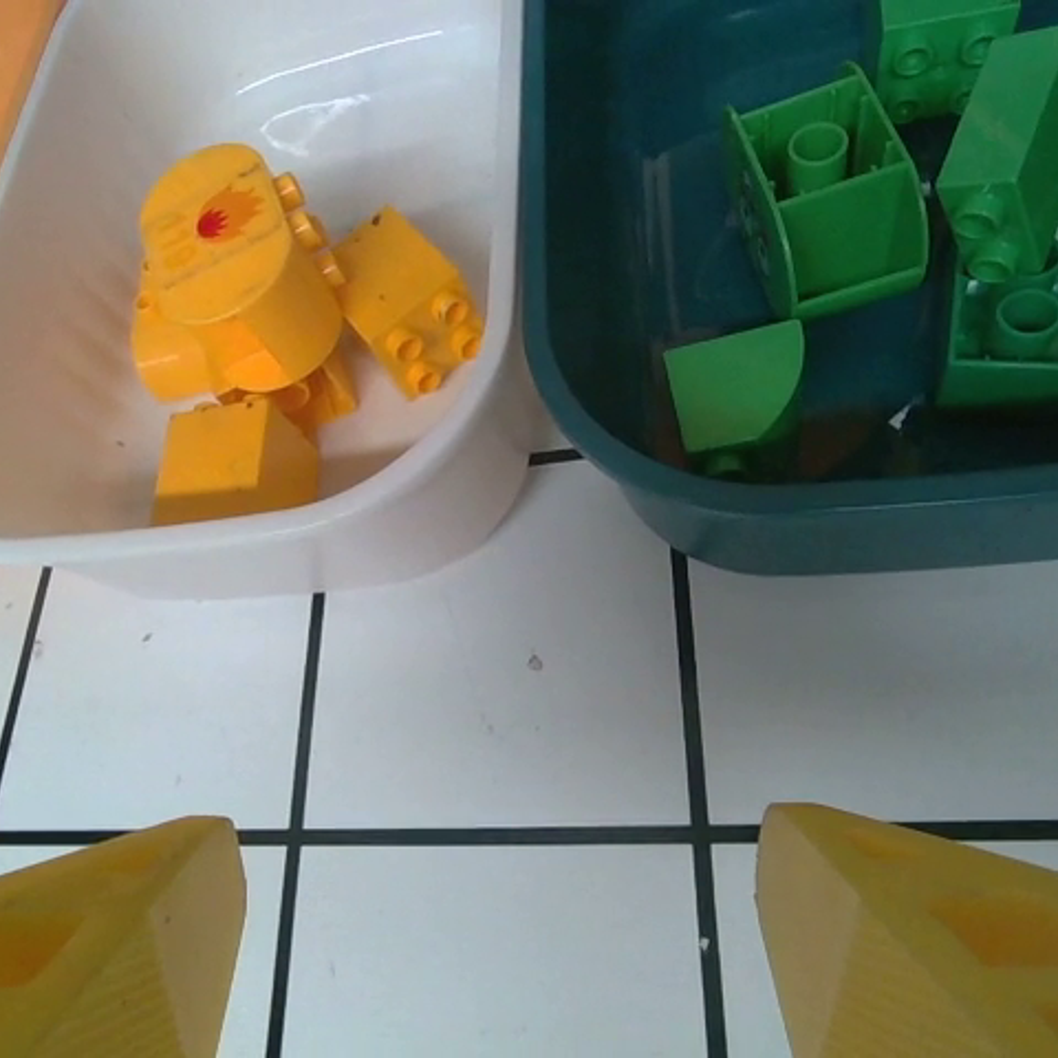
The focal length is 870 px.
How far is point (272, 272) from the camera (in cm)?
21.0
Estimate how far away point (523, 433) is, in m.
0.21
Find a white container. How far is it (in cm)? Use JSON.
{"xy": [384, 100], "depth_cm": 32.1}
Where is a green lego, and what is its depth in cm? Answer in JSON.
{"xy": [1021, 142], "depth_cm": 17.5}
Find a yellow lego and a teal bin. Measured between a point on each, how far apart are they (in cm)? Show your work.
Yellow lego: pixel (239, 457), depth ~ 22.9 cm
Teal bin: pixel (635, 270), depth ~ 25.2 cm
Gap across the image ~ 12.3 cm
Depth gap = 25.2 - 22.9 = 2.3 cm
Distance = sqrt(gap across the image**2 + depth gap**2) = sqrt(12.3**2 + 2.3**2) = 12.5 cm
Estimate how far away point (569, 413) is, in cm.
16.7
